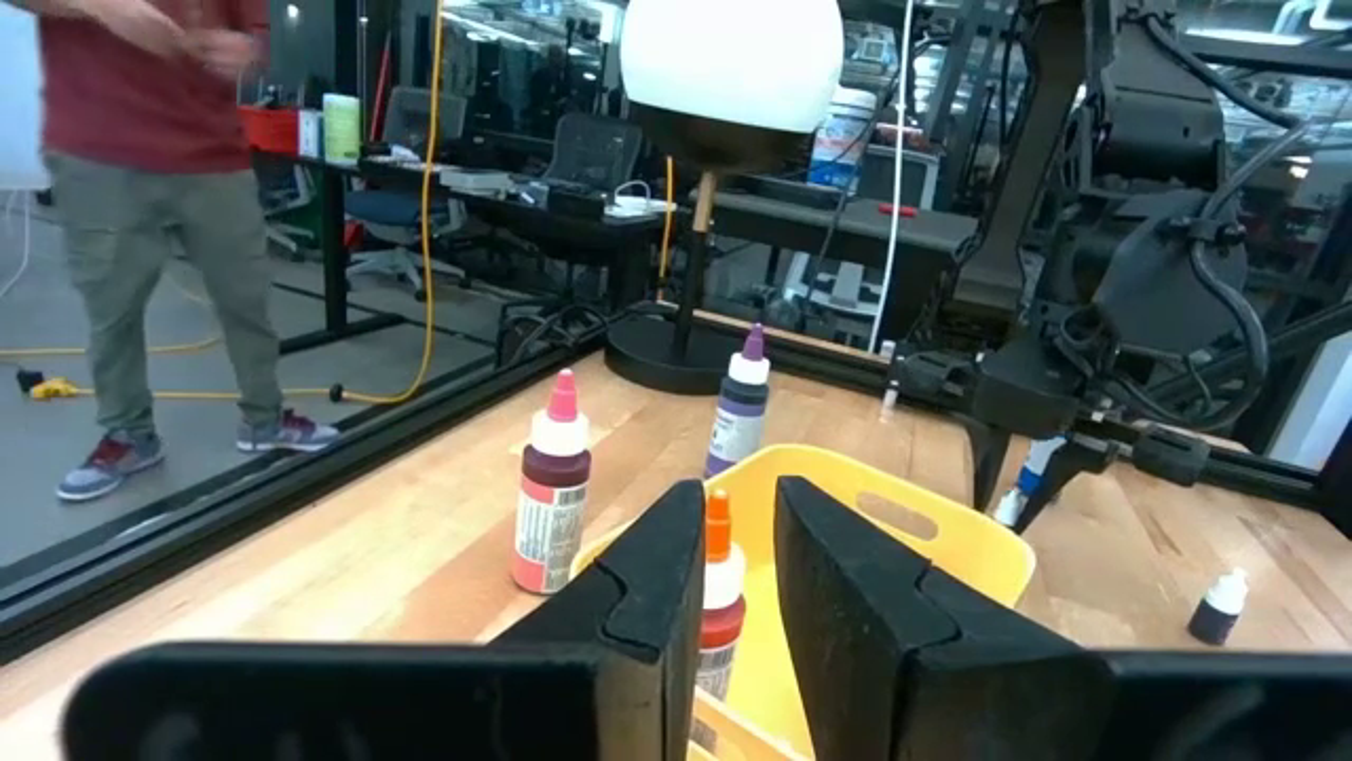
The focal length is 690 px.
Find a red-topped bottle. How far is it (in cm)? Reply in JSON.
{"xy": [556, 463], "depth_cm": 33.8}
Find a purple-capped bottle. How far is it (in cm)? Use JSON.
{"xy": [744, 394], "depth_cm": 47.9}
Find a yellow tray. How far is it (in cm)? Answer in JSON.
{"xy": [974, 548], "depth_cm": 34.9}
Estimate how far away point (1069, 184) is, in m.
0.395
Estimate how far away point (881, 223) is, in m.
1.127
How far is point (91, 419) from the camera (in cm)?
210.5
